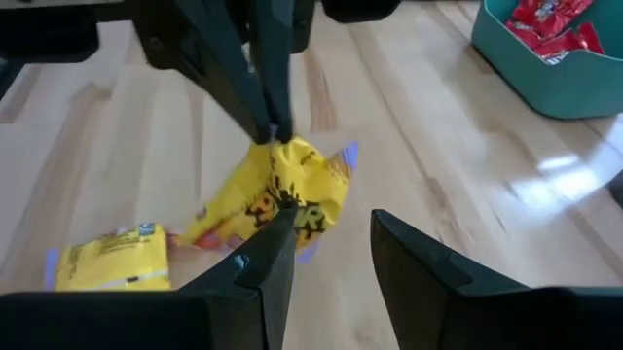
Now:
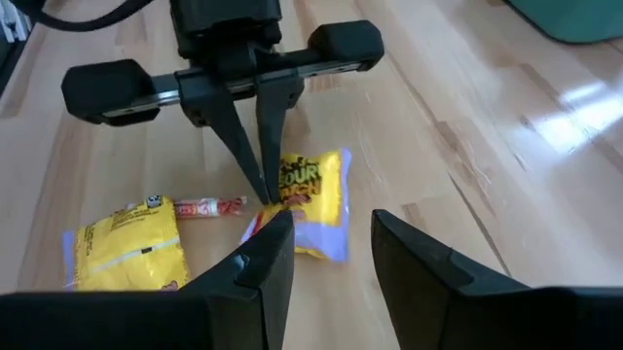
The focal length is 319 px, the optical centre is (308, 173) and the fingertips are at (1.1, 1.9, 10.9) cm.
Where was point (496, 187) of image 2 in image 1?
[479, 247]
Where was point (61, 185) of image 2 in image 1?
[51, 200]
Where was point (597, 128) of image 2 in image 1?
[571, 199]
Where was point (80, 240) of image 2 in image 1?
[64, 261]
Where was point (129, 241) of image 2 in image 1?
[116, 268]
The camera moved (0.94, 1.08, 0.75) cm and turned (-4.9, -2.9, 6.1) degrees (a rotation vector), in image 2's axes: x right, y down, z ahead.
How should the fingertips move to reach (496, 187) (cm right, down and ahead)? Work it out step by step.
Match in image 1: (479, 247)
Lens distortion: small
With the camera's turn undone = (479, 247) rotated by (4.9, 2.9, -6.1) degrees = (503, 201)
Parallax in y = 201 − 187 = 14 px
Pixels from centre = 201 − 173 = 28 px
Depth = (focal length × move down − pixels from centre × move ahead) ÷ parallax = (319 × 1.08 − 28 × 0.75) ÷ 14 = (344.52 − 21) ÷ 14 = 323.52 ÷ 14 = 23.1 cm
Right of the camera ≈ 13.8 cm
Down from the camera ≈ 1.0 cm
From the fingertips = (right, down, depth) − fingertips = (13.8, 1.0, 23.1) − (1.1, 1.9, 10.9) = (12.7, -0.9, 12.2) cm
Between the fingers? no
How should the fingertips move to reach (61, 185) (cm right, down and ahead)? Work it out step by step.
Match in image 1: (51, 200)
Lens distortion: small
With the camera's turn undone = (51, 200) rotated by (4.9, 2.9, -6.1) degrees = (81, 197)
Parallax in x = 81 − 61 = 20 px
Pixels from centre = 81 − 308 = -227 px
Depth = (focal length × move right − pixels from centre × move ahead) ÷ parallax = (319 × 0.94 − (-227) × 0.75) ÷ 20 = (299.86 − (-170.25)) ÷ 20 = 470.11 ÷ 20 = 23.5 cm
Right of the camera ≈ -18.5 cm
Down from the camera ≈ 0.9 cm
From the fingertips = (right, down, depth) − fingertips = (-18.5, 0.9, 23.5) − (1.1, 1.9, 10.9) = (-19.6, -1.0, 12.6) cm
Between the fingers? no
